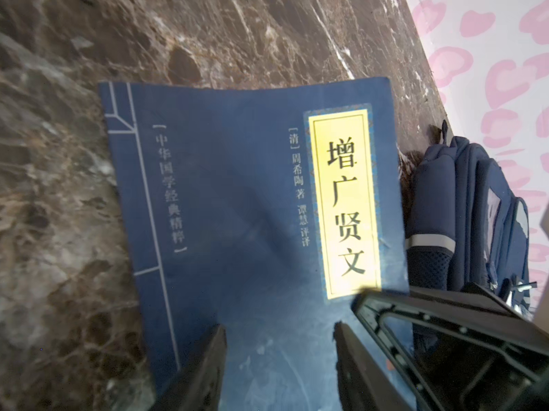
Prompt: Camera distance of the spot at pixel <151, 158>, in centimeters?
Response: 9.3 centimeters

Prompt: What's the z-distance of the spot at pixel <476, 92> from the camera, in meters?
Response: 0.367 meters

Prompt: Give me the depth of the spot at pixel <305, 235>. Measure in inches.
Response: 4.7 inches

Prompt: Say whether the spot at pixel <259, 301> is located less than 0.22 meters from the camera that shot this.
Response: yes

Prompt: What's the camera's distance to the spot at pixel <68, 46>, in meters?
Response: 0.086 meters

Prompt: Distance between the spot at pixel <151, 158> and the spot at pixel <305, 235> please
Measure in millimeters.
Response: 78 millimeters

